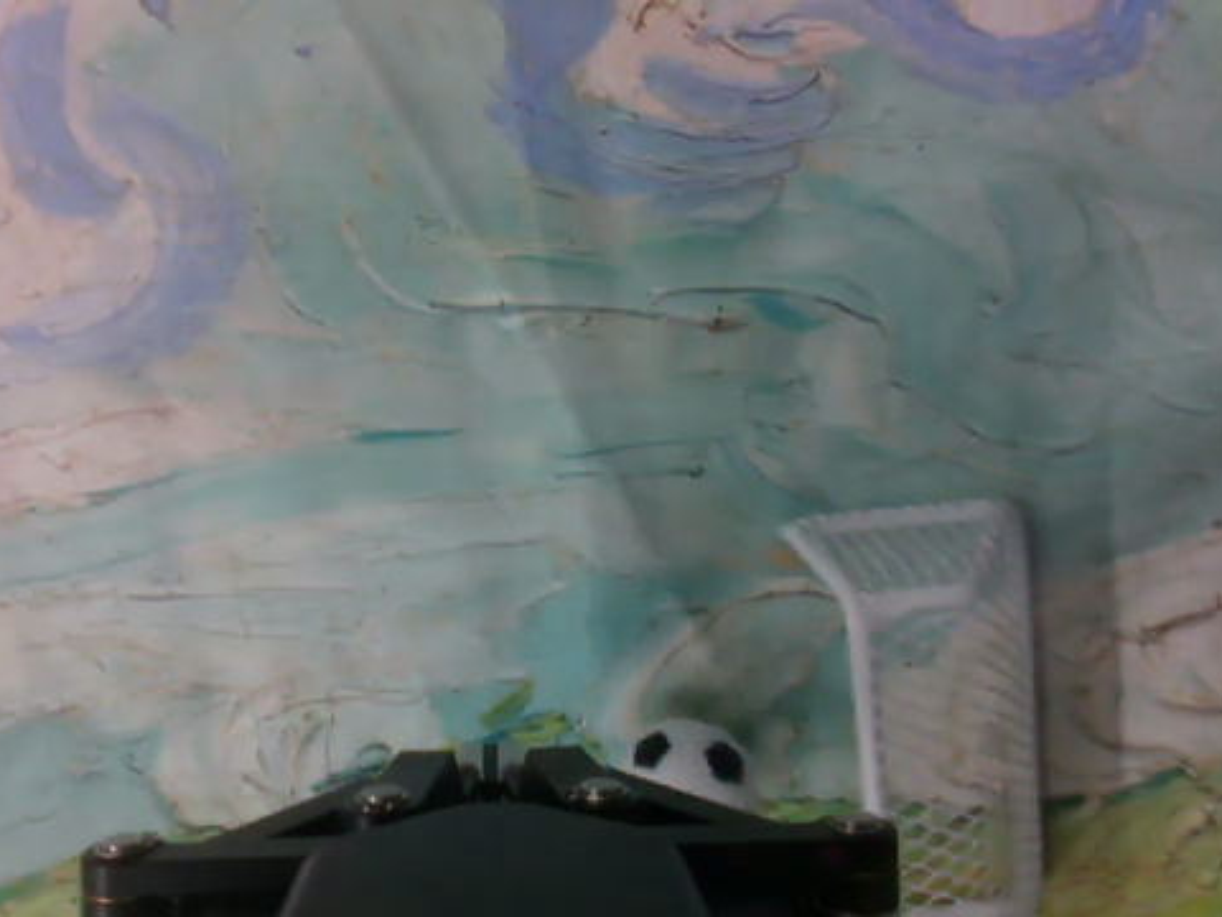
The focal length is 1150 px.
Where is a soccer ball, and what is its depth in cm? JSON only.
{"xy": [688, 755], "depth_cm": 27.1}
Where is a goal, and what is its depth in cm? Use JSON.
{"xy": [920, 564], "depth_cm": 25.1}
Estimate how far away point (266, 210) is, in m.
0.28
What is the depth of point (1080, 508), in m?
0.29
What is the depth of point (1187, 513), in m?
0.29
